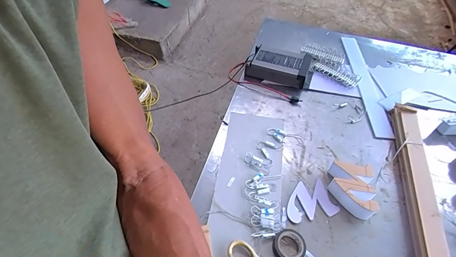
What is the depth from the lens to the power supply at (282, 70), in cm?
81.8
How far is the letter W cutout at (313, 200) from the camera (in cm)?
56.7
